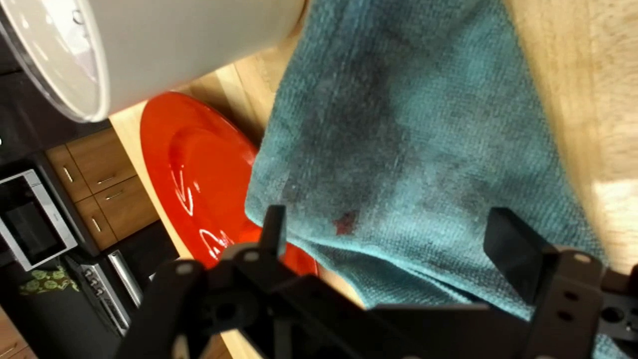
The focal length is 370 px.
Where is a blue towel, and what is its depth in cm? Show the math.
Location: (408, 143)
Opposite edges: (264, 140), (559, 162)
Size in pixels = √((559 - 264)² + (162 - 140)²) = 296 px
Actual size ≈ 13.4 cm
Distance from the camera = focal length × actual size / size in pixels = 370 × 13.4 / 296 = 16.8 cm
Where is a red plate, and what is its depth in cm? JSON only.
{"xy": [198, 151], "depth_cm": 36.3}
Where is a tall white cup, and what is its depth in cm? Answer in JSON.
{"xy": [107, 51], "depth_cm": 12.0}
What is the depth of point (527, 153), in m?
0.145
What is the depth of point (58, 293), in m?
2.514
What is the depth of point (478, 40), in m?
0.140
